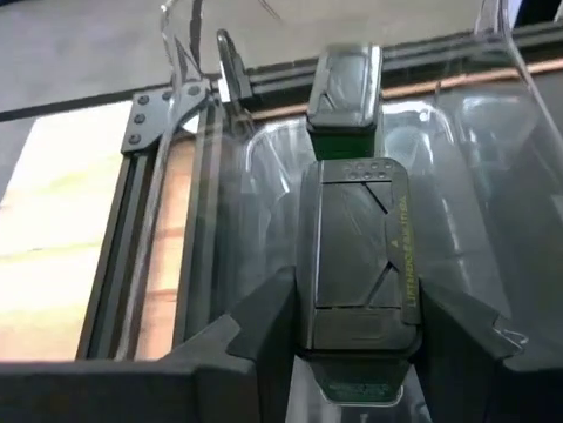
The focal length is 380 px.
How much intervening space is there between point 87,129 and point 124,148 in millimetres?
85

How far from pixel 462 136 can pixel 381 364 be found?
21.1 centimetres

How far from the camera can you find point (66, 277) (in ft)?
0.893

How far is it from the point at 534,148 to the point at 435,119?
6.7 cm

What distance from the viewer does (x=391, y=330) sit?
0.272 ft

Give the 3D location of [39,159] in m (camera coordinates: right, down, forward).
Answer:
(-0.208, -0.045, 0.347)

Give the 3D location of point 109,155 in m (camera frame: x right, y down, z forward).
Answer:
(-0.139, -0.046, 0.324)

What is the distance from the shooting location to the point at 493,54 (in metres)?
0.265

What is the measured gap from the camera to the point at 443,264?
20.9cm

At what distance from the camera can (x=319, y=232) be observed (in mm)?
97

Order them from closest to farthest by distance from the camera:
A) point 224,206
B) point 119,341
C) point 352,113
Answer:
point 352,113 < point 119,341 < point 224,206

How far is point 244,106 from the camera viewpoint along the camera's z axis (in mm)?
296

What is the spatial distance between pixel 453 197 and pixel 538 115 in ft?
0.295

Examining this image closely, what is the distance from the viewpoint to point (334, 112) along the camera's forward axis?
172 millimetres

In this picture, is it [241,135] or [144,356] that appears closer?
[144,356]

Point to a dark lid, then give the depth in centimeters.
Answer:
(360, 252), 9.2 centimeters

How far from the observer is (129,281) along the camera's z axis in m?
0.249

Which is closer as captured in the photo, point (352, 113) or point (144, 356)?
point (352, 113)
